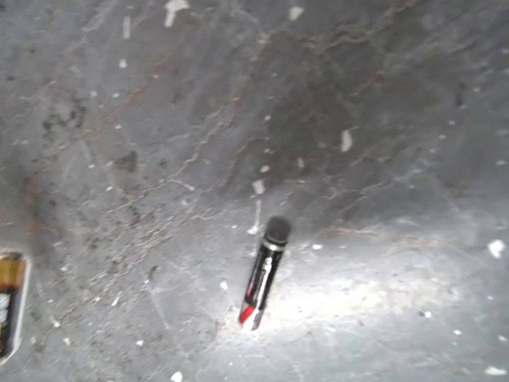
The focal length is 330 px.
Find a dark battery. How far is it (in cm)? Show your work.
Pixel: (271, 249)
Endpoints: (248, 319), (281, 218)
Size in the image = √((281 − 248)² + (319 − 218)²) = 106 px
Real size ≈ 4.9 cm
Depth = focal length × real size ÷ size in the image = 330 × 4.9 ÷ 106 = 15.3 cm
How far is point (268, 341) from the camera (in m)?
0.16
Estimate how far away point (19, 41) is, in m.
0.15
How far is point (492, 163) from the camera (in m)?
0.11
